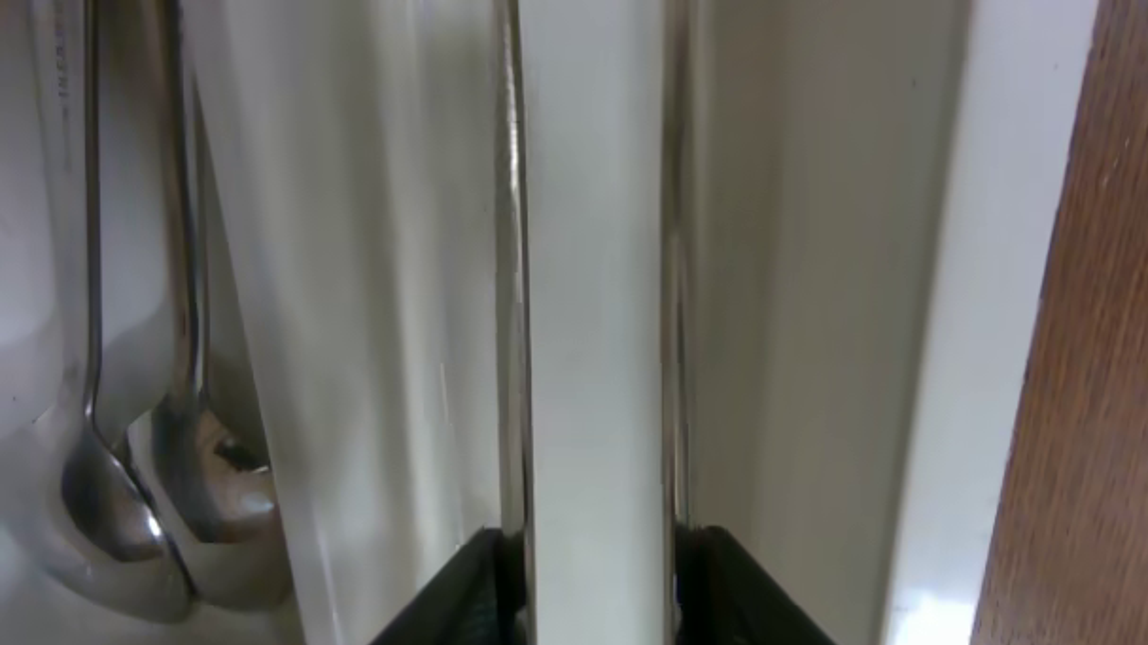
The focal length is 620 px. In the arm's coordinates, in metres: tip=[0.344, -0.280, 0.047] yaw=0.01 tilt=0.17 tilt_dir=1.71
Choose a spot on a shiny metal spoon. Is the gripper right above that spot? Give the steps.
Shiny metal spoon: pixel (82, 521)
Going straight down, the gripper lands at: (609, 426)
Offset right in the image ~ -0.120 m
Offset up in the image ~ -0.021 m
Image right, in the arm's axes = (cos(yaw), sin(yaw)) = (cos(0.01), sin(0.01)) = (1.000, 0.010)
Image up, in the arm's axes = (-sin(yaw), cos(yaw)) = (-0.010, 1.000)
Move = offset right * image right + offset up * image up = -0.120 * (1.000, 0.010) + (-0.021) * (-0.010, 1.000) = (-0.120, -0.022) m
Target = tip + move = (0.344, -0.280) + (-0.120, -0.022) = (0.224, -0.302) m
Length of the move = sqrt((-0.120)**2 + (-0.022)**2) = 0.122 m
Lined up (within 0.02 m)? 0.122 >= 0.02, so no
